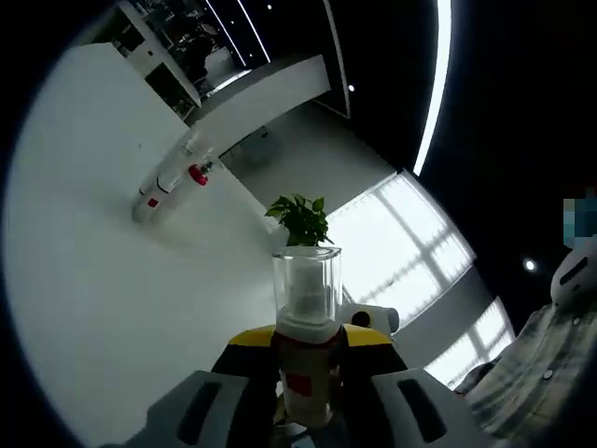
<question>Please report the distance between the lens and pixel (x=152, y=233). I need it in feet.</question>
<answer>0.9</answer>
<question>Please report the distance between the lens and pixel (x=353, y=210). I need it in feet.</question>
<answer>8.6</answer>
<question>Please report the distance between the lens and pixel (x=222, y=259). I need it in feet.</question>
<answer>1.5</answer>
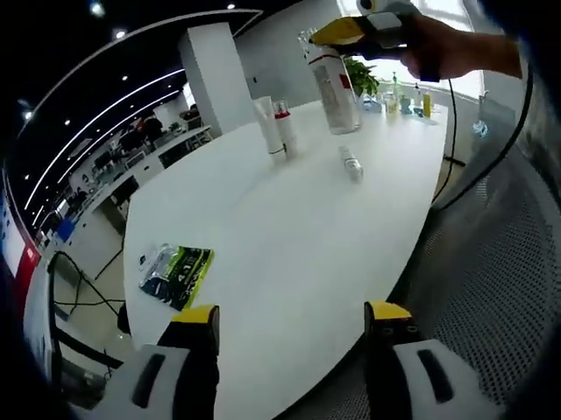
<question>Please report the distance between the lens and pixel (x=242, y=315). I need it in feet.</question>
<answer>0.6</answer>
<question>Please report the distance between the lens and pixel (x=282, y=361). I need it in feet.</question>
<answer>0.5</answer>
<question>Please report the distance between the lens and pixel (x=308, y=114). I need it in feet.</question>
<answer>3.1</answer>
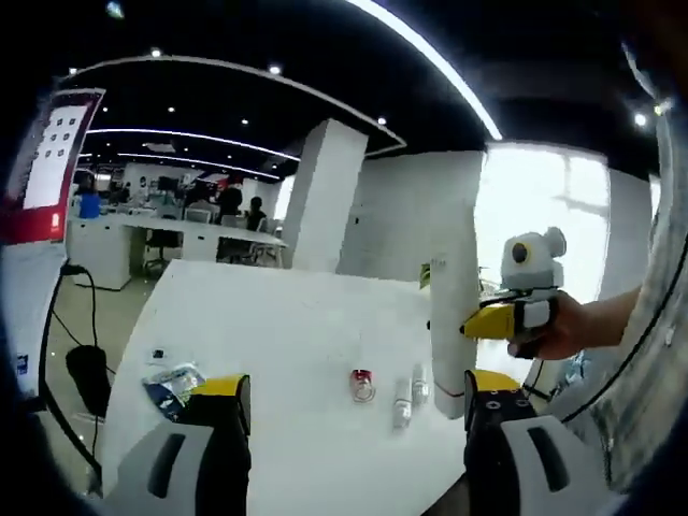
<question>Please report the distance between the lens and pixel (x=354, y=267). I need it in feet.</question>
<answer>12.8</answer>
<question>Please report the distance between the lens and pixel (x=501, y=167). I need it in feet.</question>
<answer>7.1</answer>
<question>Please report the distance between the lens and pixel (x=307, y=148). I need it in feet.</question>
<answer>9.5</answer>
